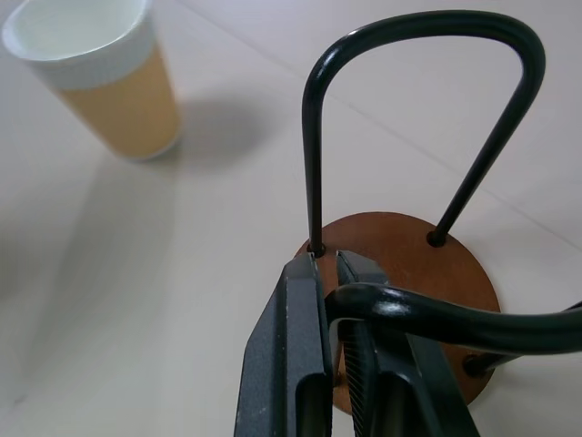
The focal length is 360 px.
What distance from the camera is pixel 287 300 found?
2.87 inches

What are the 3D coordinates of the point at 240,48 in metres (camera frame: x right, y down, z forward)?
(-0.039, -0.145, 0.304)

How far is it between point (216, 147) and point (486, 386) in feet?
0.694

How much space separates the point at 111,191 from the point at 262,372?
0.720 ft

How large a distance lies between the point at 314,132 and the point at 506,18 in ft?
0.173

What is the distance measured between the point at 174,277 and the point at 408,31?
0.174 meters

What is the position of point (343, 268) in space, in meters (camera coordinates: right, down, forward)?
(0.015, 0.013, 0.092)

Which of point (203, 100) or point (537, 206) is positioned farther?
point (203, 100)

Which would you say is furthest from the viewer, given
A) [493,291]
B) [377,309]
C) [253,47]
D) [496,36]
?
[253,47]

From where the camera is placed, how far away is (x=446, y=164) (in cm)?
23.1

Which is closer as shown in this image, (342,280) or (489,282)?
(342,280)

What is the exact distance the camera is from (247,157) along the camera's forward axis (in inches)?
9.72

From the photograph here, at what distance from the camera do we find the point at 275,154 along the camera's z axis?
0.246 m

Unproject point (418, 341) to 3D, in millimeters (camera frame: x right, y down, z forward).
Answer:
(25, 23, 66)

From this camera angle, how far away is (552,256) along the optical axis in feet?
0.648

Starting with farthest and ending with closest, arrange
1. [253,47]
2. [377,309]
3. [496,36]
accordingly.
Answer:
[253,47]
[496,36]
[377,309]

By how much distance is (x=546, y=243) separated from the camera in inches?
7.93

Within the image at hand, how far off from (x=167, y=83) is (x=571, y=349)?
23.0cm

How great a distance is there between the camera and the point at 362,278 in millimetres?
81

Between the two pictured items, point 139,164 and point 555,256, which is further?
point 139,164

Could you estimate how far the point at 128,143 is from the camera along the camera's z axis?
0.239 meters

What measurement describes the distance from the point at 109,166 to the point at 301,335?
0.776ft

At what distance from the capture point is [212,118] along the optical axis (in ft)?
0.875
